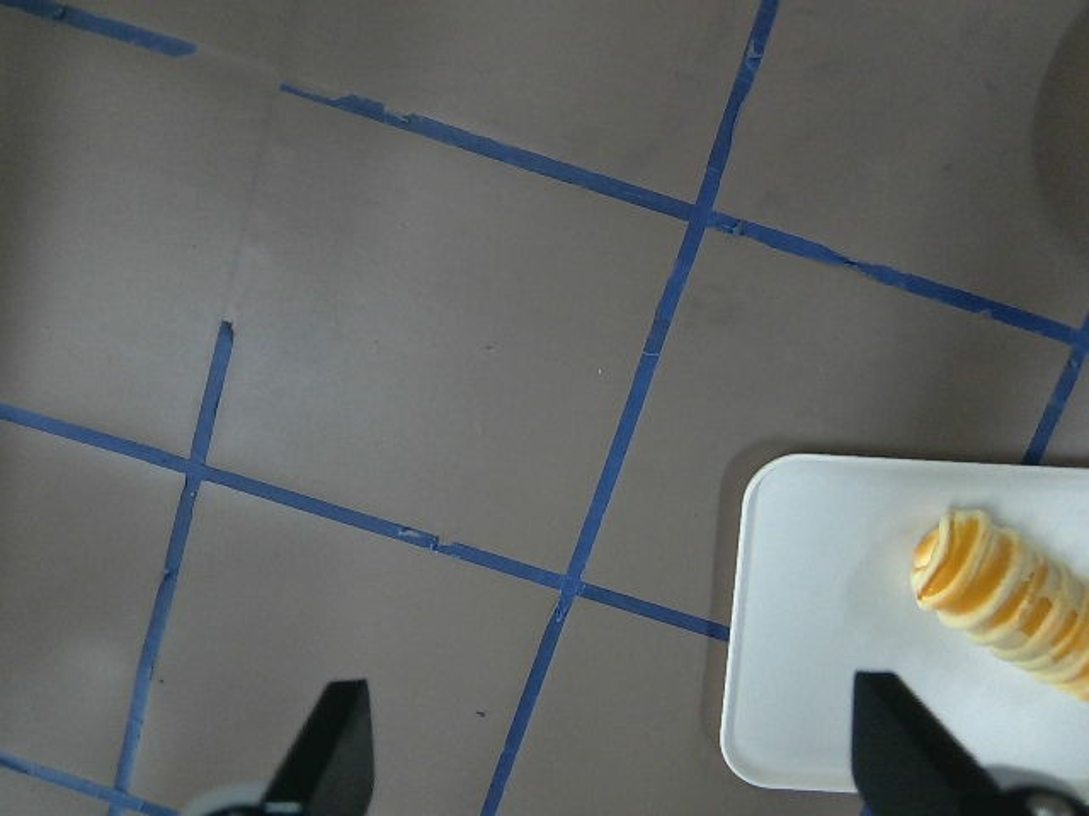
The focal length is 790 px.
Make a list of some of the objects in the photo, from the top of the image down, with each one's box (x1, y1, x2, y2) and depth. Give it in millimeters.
- white rectangular tray: [721, 456, 1089, 797], 484 mm
- yellow and white roll: [910, 510, 1089, 700], 440 mm

